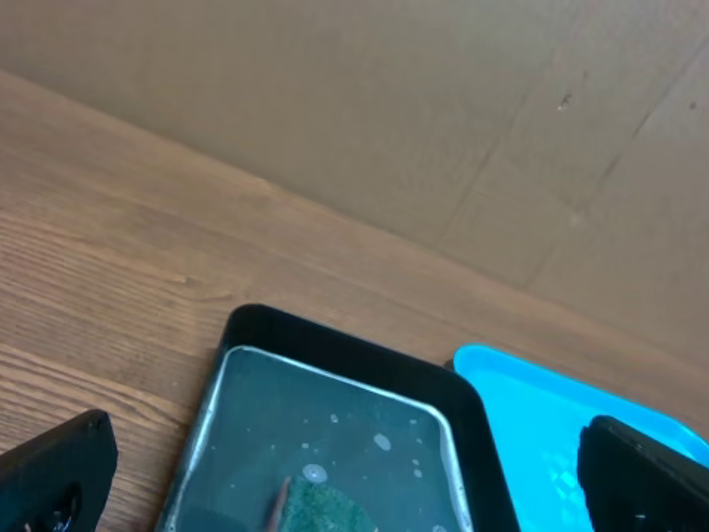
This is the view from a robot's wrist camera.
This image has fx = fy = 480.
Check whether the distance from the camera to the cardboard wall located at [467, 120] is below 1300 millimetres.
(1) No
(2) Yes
2
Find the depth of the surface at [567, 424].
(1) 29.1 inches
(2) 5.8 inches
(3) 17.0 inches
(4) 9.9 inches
3
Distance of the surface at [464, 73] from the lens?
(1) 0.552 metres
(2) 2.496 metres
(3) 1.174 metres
1
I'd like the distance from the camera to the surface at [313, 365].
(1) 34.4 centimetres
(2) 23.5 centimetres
1
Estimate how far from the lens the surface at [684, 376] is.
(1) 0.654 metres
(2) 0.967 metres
1
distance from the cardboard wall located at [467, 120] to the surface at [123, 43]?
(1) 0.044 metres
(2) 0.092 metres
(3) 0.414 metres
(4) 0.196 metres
3
